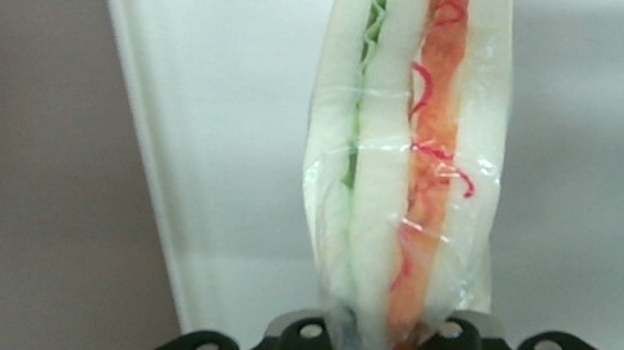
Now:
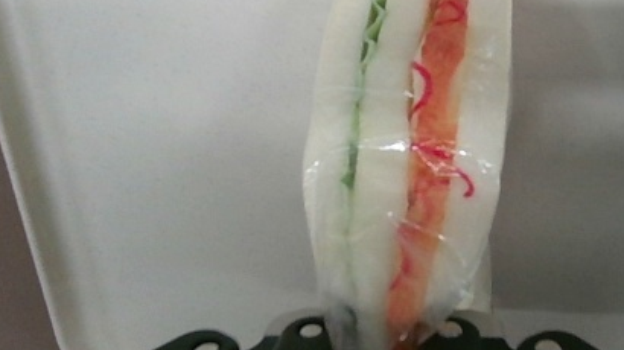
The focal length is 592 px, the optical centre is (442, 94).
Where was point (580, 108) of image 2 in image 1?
[598, 147]
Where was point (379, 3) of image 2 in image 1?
moved
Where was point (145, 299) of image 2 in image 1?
[258, 312]
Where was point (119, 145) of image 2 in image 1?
[244, 191]
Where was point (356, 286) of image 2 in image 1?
moved
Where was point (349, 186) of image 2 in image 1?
moved
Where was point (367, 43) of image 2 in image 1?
moved
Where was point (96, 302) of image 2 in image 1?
[217, 317]
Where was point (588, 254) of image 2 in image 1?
[606, 253]
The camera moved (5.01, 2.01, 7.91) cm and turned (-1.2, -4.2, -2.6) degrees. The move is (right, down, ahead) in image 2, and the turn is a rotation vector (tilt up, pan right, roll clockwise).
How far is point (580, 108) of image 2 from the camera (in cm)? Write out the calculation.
Same point in image 1: (598, 147)
Lens distortion: small
With the camera's turn undone = (598, 147) rotated by (1.2, 4.2, 2.6) degrees = (643, 144)
Parallax in x = 643 − 580 = 63 px
Pixels from centre = 643 − 442 = 201 px
Depth = (focal length × move right − pixels from centre × move ahead) / parallax = (592 × 5.01 − 201 × 7.91) / 63 = (2965.92 − 1589.91) / 63 = 1376.01 / 63 = 21.8 cm
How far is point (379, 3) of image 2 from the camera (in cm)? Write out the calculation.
Same point in image 1: it moved, so can't triangulate
Depth by eye ≈ 16.8 cm
